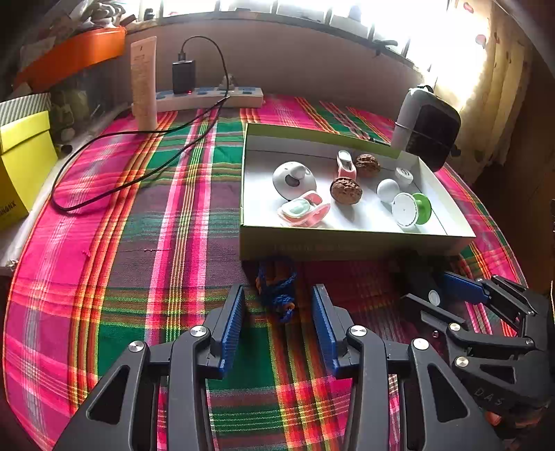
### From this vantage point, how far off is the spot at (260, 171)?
It's roughly 20 cm from the lens.

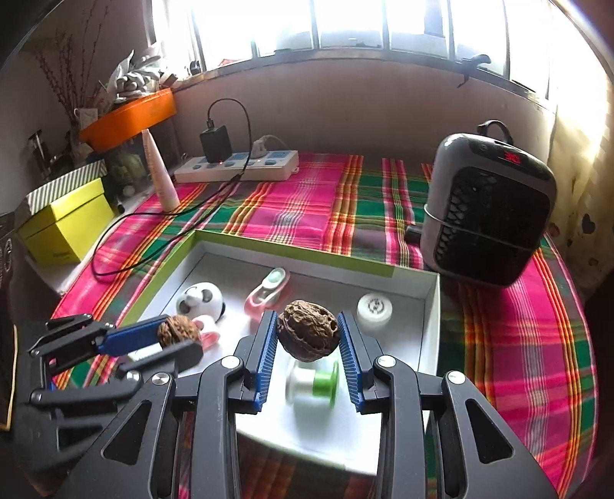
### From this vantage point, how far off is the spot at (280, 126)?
It's roughly 46 cm from the lens.

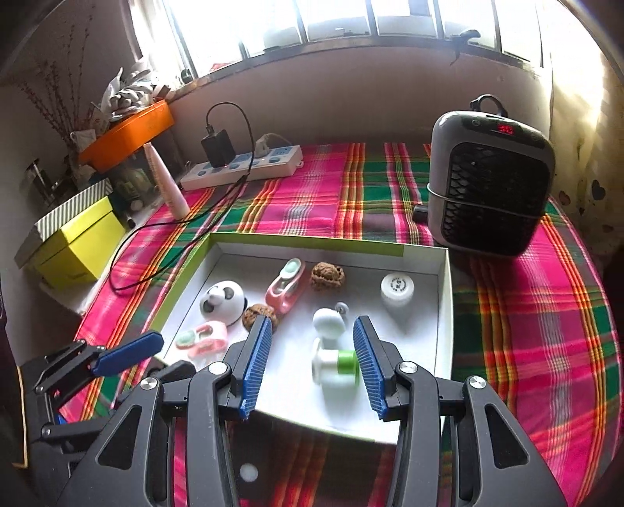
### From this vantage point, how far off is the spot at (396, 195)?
It's roughly 29 cm from the lens.

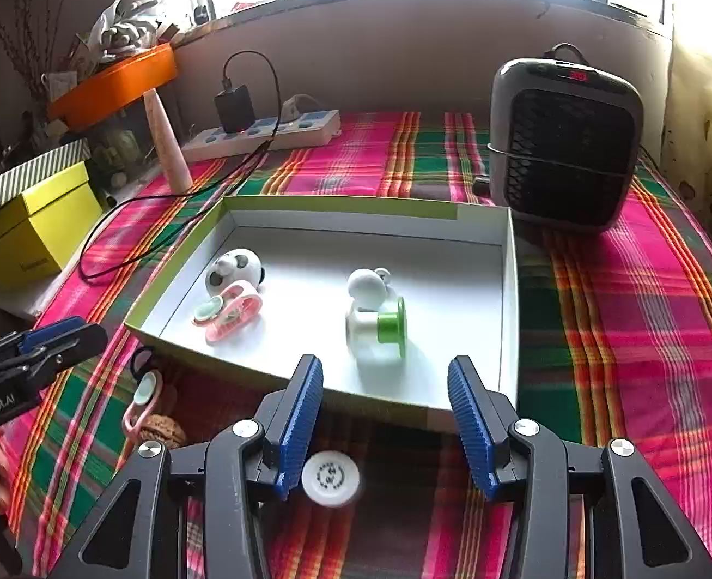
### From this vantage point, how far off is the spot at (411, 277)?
It's roughly 22 cm from the lens.

